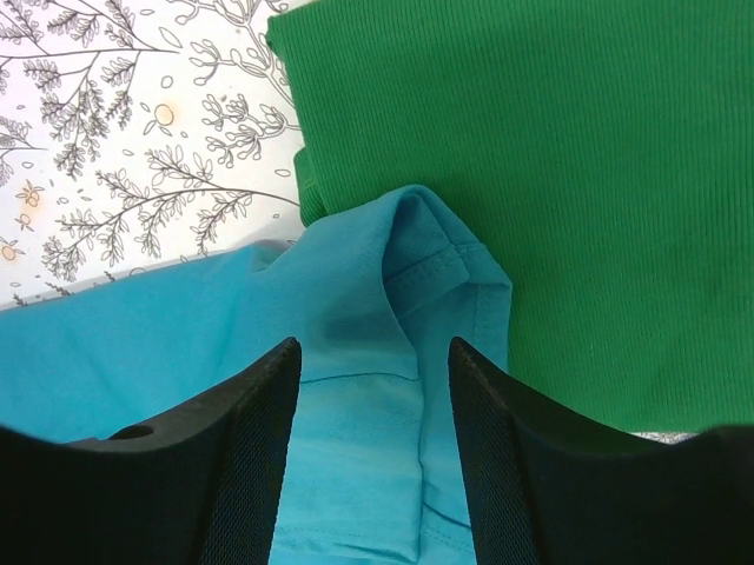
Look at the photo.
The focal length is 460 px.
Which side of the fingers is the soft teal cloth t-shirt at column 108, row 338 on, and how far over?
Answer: Left 14 centimeters.
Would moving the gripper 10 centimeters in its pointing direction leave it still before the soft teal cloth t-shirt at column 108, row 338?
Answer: No.
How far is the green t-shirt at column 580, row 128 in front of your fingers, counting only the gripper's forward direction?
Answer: 5 centimeters.
